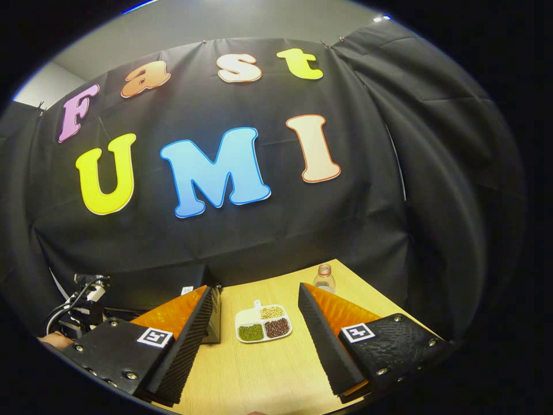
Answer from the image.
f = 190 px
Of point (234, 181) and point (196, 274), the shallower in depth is point (196, 274).
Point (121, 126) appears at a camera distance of 43.4 cm.
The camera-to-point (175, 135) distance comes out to 51.5 cm.
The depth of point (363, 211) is 74.7 cm.
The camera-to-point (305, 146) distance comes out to 64.8 cm.
